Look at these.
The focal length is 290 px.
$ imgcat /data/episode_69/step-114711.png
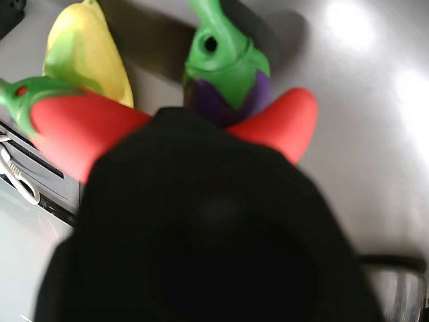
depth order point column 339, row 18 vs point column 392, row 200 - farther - Point column 392, row 200.
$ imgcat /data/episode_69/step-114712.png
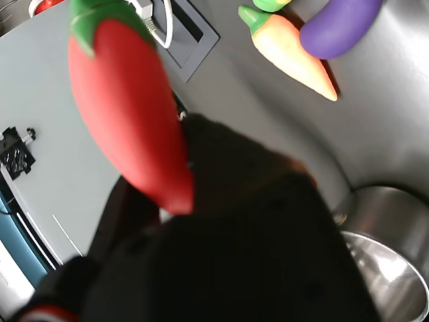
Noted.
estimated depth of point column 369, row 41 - 0.219 meters.
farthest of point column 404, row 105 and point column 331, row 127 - Point column 331, row 127.
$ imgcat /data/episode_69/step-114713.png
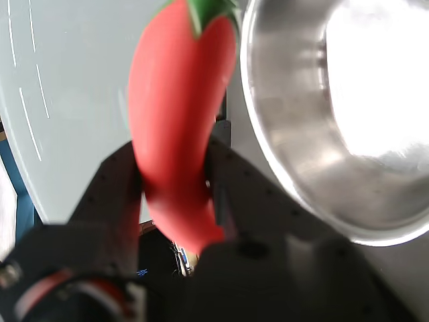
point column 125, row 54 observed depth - 0.389 meters.
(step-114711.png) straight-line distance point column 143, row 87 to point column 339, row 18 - 0.113 meters.
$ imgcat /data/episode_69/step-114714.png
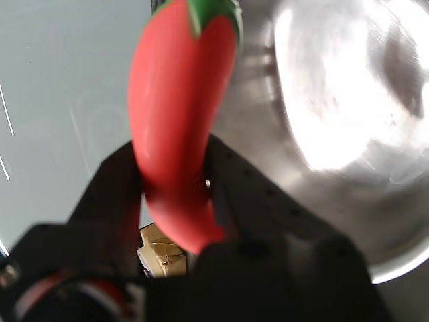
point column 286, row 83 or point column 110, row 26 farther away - Point column 110, row 26.
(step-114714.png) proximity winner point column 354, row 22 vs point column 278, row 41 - Point column 354, row 22.
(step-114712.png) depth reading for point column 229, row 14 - 0.332 meters.
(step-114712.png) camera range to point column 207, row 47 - 0.403 meters.
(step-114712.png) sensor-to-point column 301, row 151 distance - 0.386 meters.
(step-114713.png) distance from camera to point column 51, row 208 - 0.437 meters.
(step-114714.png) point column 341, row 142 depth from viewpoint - 0.219 meters.
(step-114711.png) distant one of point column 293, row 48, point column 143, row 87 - Point column 143, row 87.
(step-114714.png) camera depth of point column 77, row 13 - 0.311 meters.
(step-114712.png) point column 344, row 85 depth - 0.273 meters.
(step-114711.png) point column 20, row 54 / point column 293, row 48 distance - 0.185 meters.
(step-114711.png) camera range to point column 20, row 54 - 0.162 meters.
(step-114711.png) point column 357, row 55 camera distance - 0.102 meters.
